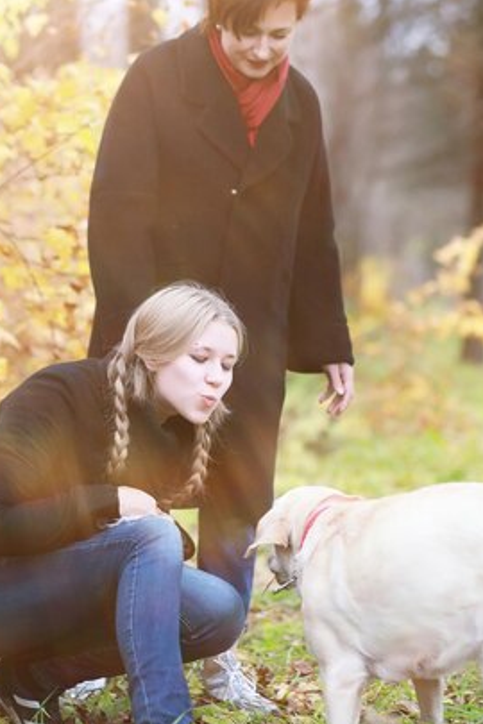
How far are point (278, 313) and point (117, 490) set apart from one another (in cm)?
110

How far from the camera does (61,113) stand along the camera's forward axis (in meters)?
4.77

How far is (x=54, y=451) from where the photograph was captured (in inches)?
132

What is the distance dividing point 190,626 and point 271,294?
1.19m

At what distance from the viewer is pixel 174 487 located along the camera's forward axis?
3769 millimetres

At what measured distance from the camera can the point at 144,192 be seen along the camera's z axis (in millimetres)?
3935

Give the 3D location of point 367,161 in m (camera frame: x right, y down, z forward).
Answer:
(2.44, -3.88, 23.94)

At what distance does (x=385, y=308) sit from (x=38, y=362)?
8588mm

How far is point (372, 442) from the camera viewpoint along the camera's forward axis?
10.6 meters

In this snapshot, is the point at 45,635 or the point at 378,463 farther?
the point at 378,463

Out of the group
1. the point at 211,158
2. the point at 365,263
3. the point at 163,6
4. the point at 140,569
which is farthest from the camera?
the point at 365,263

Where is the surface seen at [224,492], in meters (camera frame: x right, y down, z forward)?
(-0.06, 0.43, 4.16)

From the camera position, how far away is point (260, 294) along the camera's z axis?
13.6 ft

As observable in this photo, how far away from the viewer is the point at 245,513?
165 inches

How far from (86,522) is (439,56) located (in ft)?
55.3

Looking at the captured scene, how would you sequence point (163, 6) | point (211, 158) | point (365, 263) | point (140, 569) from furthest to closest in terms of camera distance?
point (365, 263) > point (163, 6) > point (211, 158) > point (140, 569)

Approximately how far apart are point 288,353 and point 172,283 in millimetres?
654

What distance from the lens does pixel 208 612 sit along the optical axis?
3538mm

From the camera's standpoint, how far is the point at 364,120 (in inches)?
944

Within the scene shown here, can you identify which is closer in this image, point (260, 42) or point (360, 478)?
point (260, 42)

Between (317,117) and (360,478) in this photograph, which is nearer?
(317,117)

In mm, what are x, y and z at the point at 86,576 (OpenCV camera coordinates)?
(-419, 581, 3386)

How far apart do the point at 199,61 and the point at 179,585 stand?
169 centimetres
